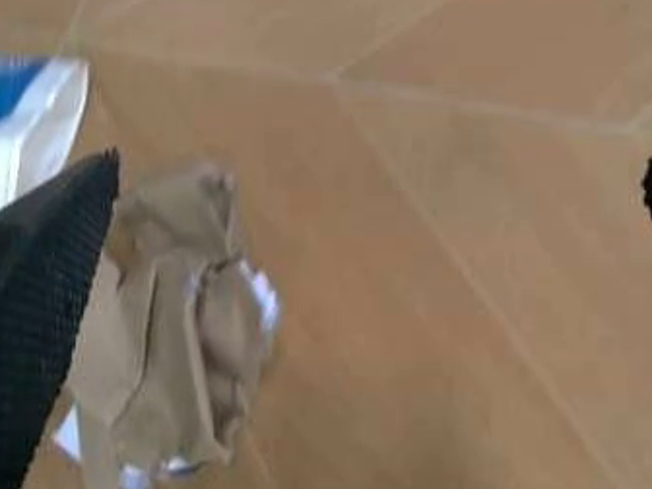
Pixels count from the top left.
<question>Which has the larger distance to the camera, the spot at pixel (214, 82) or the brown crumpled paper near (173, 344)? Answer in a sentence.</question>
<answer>The spot at pixel (214, 82) is the more distant one.</answer>
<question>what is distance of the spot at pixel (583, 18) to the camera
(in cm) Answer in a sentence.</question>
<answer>The spot at pixel (583, 18) sits about 45.3 centimetres away.</answer>
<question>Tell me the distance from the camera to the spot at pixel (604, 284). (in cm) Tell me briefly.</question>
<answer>Approximately 36.5 centimetres.</answer>
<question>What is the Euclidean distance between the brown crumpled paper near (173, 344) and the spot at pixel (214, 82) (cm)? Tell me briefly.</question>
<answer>About 18.5 centimetres.</answer>
